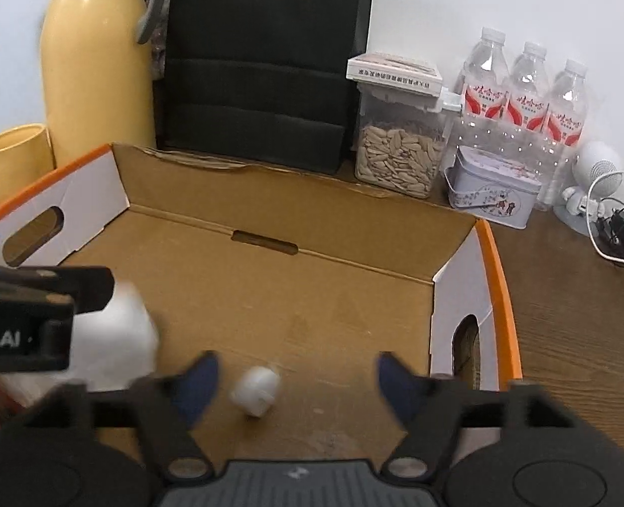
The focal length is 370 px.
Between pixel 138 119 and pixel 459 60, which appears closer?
pixel 138 119

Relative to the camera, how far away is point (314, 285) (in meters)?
0.28

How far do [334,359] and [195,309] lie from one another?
9.9 cm

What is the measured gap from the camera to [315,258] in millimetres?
303

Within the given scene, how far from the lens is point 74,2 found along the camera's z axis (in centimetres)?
26.8

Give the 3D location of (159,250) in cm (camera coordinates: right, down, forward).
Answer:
(-12.5, -0.3, 29.0)

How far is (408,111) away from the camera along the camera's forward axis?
1.246 ft

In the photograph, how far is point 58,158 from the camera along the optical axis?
35.4cm

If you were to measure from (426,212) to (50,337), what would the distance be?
0.24 meters

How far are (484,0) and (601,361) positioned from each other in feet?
1.49

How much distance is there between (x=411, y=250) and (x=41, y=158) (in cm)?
39.7

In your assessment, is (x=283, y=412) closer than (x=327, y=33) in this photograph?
Yes

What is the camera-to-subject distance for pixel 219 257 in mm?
292

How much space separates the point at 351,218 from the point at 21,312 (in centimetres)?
23.5

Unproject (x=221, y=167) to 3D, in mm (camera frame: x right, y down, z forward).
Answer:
(-71, -68, 284)

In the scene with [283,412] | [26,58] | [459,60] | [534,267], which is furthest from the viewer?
[26,58]

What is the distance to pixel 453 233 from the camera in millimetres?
263

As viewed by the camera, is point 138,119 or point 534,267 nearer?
point 534,267

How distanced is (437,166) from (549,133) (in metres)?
0.18

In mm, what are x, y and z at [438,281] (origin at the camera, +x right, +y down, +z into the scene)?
(99, 21, 281)

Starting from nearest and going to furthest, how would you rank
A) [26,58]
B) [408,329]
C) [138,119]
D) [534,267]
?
[408,329] < [534,267] < [138,119] < [26,58]

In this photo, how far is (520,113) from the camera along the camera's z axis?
0.41m

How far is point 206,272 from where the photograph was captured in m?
0.28
